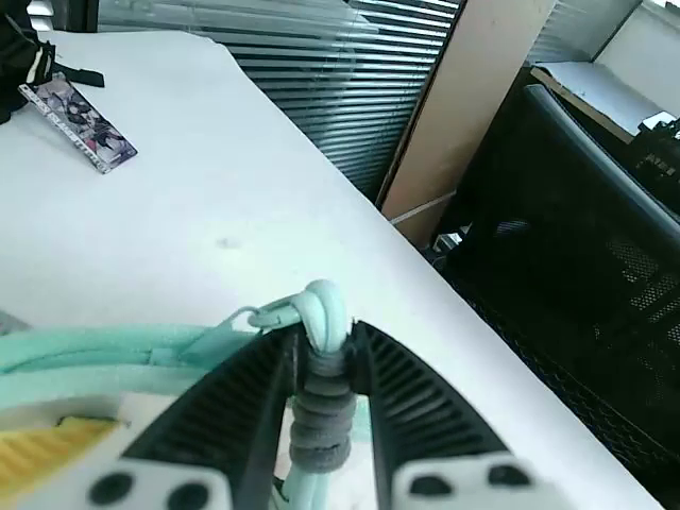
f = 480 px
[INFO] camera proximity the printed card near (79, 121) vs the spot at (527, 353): the printed card near (79, 121)
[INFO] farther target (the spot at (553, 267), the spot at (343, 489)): the spot at (553, 267)
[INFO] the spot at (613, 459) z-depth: 45 cm
